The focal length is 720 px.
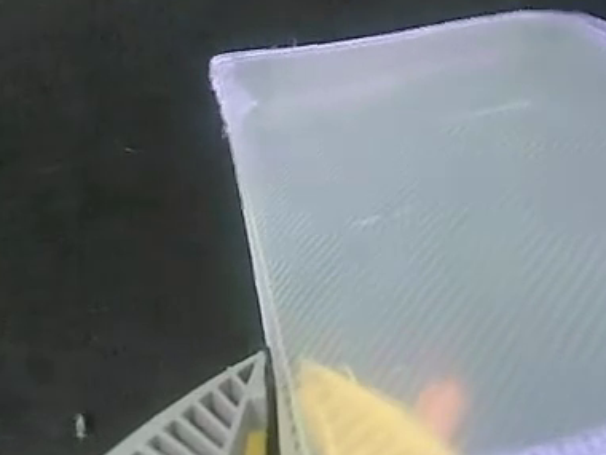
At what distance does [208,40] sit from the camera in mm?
259

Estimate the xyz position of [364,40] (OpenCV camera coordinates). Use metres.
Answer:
(0.021, -0.064, 0.251)

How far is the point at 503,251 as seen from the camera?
7.28 inches

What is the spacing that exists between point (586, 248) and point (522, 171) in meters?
0.030

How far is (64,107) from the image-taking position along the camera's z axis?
26.2 cm

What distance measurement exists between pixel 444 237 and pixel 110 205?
5.08 inches

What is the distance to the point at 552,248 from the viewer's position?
0.605 ft

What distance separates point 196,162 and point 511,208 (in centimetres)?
11.7

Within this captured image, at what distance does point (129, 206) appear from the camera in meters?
0.263

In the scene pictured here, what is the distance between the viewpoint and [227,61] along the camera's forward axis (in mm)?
256

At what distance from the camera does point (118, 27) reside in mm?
260

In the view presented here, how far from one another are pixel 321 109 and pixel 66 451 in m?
0.156

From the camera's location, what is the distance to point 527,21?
22.0cm

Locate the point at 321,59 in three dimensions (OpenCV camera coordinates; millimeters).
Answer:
(6, -53, 231)

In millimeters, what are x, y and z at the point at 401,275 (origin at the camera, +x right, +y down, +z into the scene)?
(25, 12, 181)

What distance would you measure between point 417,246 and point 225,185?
9.5 centimetres

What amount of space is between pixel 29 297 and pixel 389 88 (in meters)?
0.148

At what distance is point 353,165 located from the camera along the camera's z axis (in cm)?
20.5
